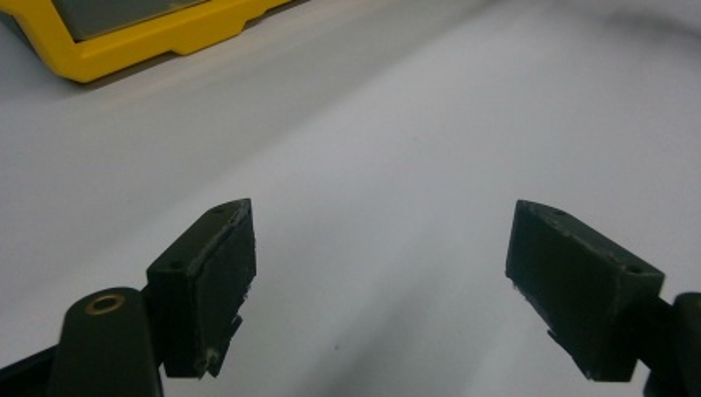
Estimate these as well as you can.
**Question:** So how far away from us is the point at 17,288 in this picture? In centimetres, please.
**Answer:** 15.3 cm

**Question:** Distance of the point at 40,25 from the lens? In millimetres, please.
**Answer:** 193 mm

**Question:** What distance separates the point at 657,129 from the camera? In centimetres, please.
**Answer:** 25.9 cm

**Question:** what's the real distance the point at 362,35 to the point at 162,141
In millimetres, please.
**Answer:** 184 mm

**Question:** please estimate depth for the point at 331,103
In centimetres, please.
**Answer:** 24.5 cm

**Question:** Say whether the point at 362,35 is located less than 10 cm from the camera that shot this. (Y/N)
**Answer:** N

